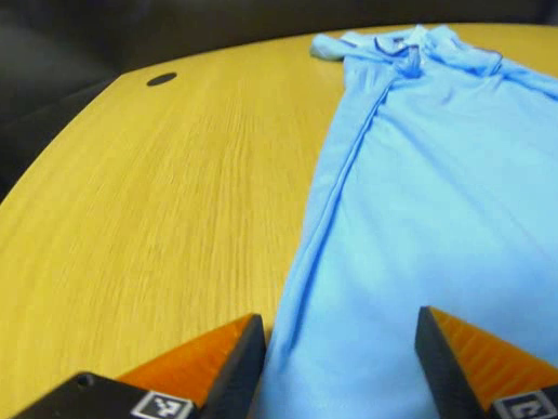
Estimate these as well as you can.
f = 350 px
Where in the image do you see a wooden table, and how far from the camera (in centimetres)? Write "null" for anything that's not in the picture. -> (142,209), 25.2 centimeters
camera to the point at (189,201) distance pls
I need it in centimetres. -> 24.8 centimeters
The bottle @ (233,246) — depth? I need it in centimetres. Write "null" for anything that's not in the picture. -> null
